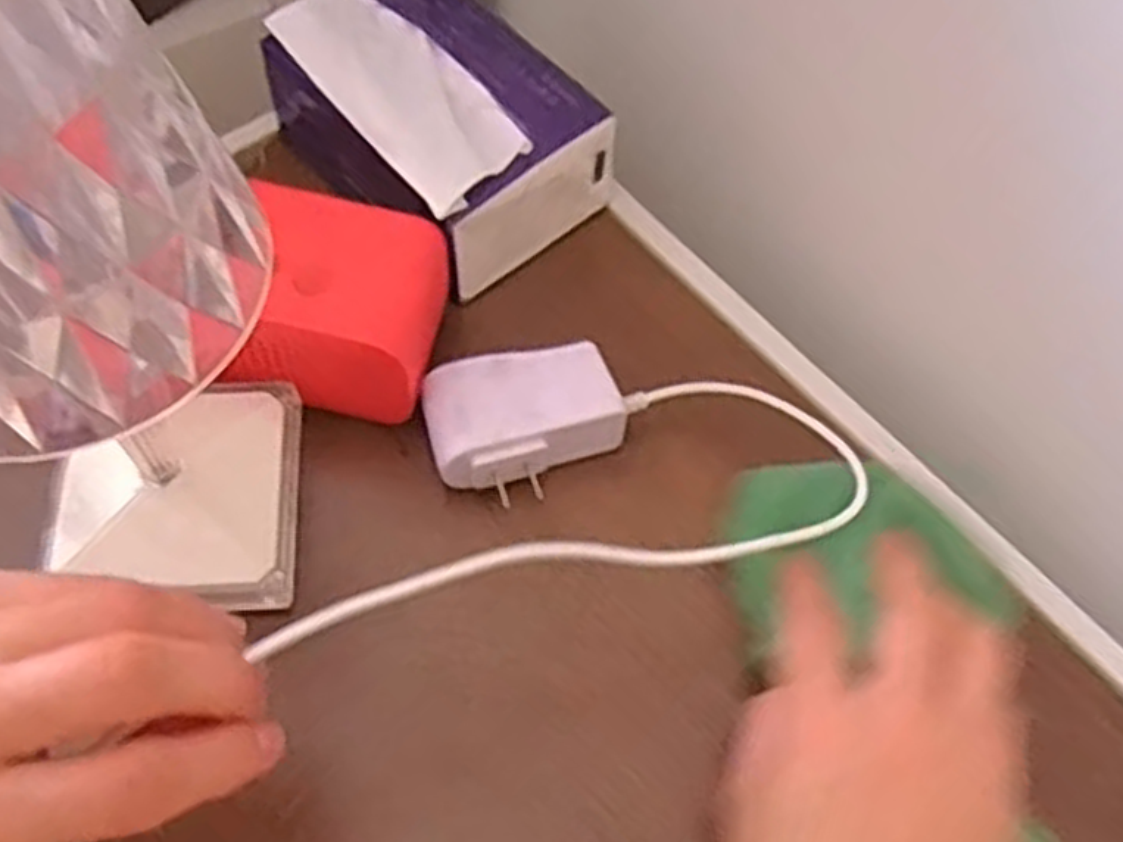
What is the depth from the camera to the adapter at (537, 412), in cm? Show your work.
Edges: (422, 415), (629, 415)
True size across the view ≈ 8.1 cm
Size in pixels = 629 - 422 = 207 px
Focal length ≈ 1060 px
Depth = focal length × true size / size in pixels = 1060 × 8.1 / 207 = 41.5 cm
